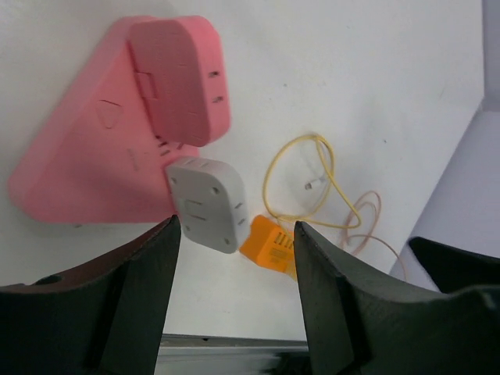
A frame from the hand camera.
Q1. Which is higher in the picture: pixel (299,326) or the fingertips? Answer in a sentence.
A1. The fingertips are higher in the picture.

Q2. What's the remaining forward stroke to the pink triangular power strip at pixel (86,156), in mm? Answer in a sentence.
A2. Counting only the direction the gripper points, the pink triangular power strip at pixel (86,156) is ahead of the jaw tips by 38 millimetres.

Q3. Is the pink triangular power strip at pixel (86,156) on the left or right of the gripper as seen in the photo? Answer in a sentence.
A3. In the photo, the pink triangular power strip at pixel (86,156) is found to the left of the gripper.

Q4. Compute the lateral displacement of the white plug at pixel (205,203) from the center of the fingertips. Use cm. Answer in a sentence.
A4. The side-to-side move that centers the gripper on the white plug at pixel (205,203) is 2.3 centimetres to the left.

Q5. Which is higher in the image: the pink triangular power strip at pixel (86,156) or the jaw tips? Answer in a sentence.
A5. In the image, the pink triangular power strip at pixel (86,156) appears higher than the jaw tips.

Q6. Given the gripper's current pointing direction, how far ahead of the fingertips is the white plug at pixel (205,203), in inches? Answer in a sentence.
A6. The along-axis distance from the fingertips to the white plug at pixel (205,203) works out to 1.5 inches.

